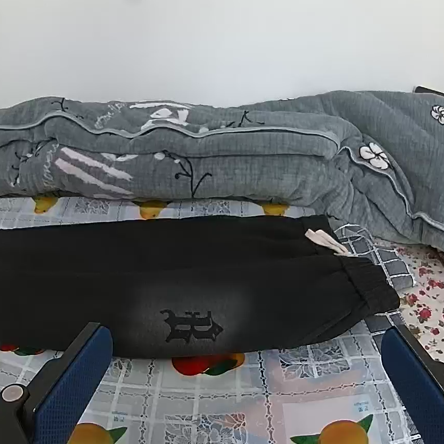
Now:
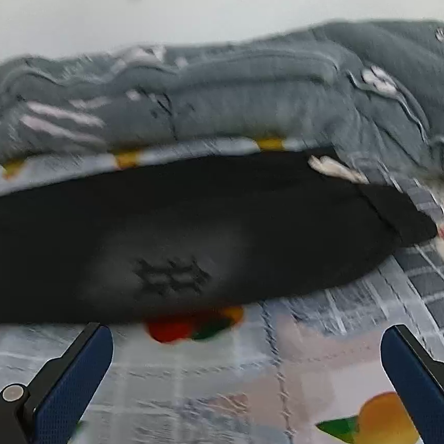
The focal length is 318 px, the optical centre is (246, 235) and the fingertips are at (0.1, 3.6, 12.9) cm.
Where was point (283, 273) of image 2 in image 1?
[276, 330]
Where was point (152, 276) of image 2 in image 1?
[177, 325]
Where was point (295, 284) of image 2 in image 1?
[284, 338]
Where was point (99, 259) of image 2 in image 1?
[133, 306]
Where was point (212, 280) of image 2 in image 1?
[223, 332]
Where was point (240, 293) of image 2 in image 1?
[244, 343]
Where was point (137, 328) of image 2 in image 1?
[165, 363]
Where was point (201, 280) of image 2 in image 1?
[215, 331]
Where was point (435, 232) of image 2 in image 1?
[399, 302]
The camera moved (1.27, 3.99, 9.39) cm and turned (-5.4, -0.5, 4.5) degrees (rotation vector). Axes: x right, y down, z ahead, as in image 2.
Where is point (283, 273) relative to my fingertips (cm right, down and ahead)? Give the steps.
Same point in image 1: (276, 330)
Lens distortion: too large to triangulate
Estimated depth: about 26.2 cm
Right of the camera = (x - centre x) * depth / focal length = (283 - 246) * 26.2 / 318 = 3.0 cm
Down from the camera = (y - centre y) * depth / focal length = (273 - 235) * 26.2 / 318 = 3.1 cm
Offset = (right, down, depth) - fingertips = (3.0, 3.1, 26.2) - (0.1, 3.6, 12.9) = (2.9, -0.5, 13.3) cm
Is that point where the fingertips would close? no
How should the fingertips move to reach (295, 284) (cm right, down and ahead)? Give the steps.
Same point in image 1: (284, 338)
Lens distortion: too large to triangulate
Estimated depth: about 25.4 cm
Right of the camera = (x - centre x) * depth / focal length = (295 - 246) * 25.4 / 318 = 3.9 cm
Down from the camera = (y - centre y) * depth / focal length = (284 - 235) * 25.4 / 318 = 3.9 cm
Offset = (right, down, depth) - fingertips = (3.9, 3.9, 25.4) - (0.1, 3.6, 12.9) = (3.8, 0.3, 12.5) cm
Is that point where the fingertips would close? no
